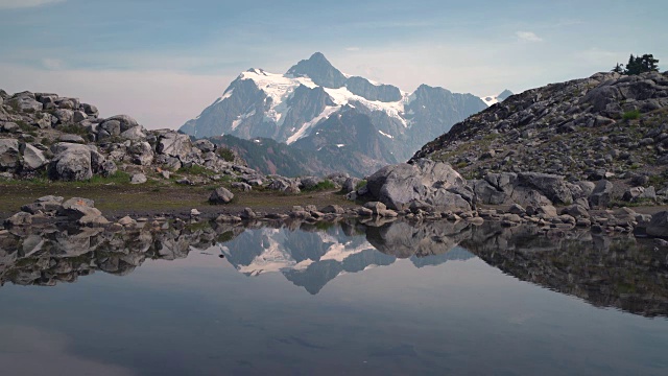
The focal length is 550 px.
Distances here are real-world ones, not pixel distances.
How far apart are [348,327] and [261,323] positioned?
295cm

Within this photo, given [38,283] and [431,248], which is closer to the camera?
[38,283]

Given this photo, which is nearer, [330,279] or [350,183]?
[330,279]

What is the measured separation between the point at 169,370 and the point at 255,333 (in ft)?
12.1

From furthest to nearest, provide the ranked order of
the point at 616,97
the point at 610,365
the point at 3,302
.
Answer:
the point at 616,97 → the point at 3,302 → the point at 610,365

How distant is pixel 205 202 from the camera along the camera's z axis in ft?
169

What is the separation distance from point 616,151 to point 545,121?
1853 centimetres

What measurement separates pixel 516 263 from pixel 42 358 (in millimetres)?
23896

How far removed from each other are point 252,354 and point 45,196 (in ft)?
117

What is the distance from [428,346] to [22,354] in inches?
454

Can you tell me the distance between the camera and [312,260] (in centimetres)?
3256

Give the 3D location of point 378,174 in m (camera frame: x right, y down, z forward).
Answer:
(4.54, -1.34, 56.59)

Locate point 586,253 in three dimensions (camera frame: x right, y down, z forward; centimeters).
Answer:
(1531, 396, 3356)

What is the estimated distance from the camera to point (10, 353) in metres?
15.3

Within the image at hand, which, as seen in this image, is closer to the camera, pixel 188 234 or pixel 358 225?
pixel 188 234

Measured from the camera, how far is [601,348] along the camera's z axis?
55.2 feet

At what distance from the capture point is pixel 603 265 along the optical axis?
29.6 m

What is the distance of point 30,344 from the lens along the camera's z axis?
16234 mm

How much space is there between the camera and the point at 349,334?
57.6 ft

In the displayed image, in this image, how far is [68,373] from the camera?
14039 mm

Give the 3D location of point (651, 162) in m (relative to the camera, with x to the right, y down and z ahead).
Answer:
(33.53, -2.70, 58.28)

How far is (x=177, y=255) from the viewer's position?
31672mm

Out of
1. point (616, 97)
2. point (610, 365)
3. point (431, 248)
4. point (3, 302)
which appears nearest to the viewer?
point (610, 365)
